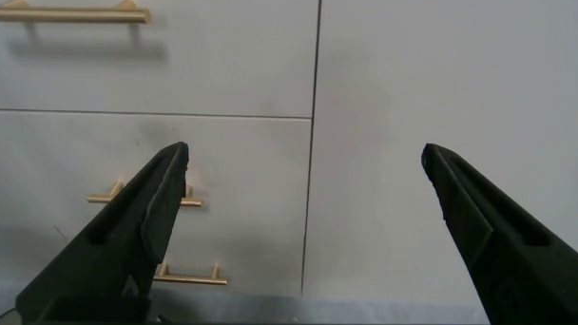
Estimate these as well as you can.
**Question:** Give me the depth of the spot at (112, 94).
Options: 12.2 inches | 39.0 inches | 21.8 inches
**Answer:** 12.2 inches

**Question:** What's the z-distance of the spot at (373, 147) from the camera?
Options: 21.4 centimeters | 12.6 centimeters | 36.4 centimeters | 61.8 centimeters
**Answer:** 36.4 centimeters

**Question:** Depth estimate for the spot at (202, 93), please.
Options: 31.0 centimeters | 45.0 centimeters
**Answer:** 31.0 centimeters

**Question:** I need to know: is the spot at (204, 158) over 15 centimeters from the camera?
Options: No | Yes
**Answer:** Yes

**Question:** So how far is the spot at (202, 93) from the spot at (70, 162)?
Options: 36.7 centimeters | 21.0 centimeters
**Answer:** 21.0 centimeters

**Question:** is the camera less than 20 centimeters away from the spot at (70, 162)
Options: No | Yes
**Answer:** No

